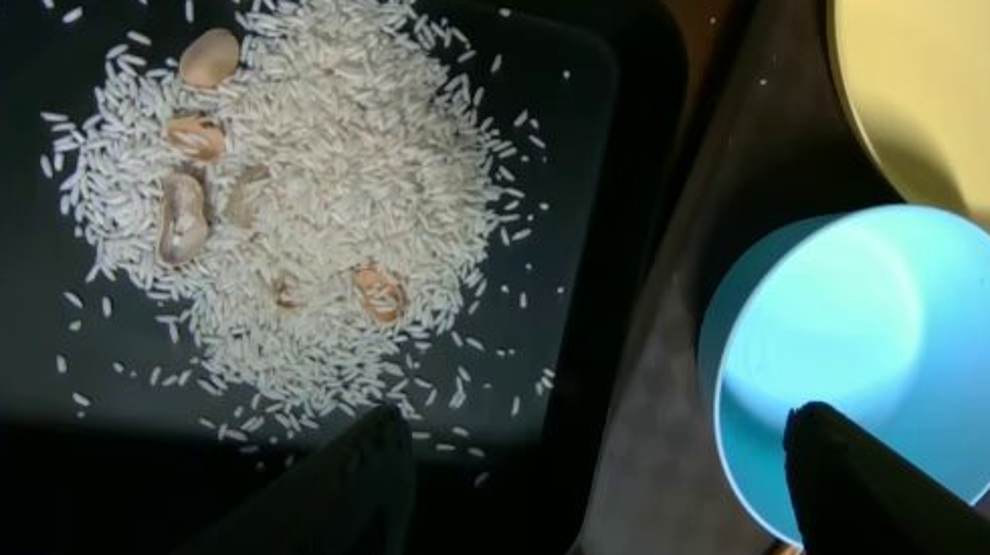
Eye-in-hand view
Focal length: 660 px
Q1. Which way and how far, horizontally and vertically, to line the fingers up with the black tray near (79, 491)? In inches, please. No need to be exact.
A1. 6 inches to the left / 4 inches down

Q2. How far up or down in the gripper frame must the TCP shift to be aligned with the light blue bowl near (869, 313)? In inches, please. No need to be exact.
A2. 3 inches down

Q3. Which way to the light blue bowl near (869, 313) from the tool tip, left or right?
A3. right

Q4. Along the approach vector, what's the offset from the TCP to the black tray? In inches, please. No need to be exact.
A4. 3 inches

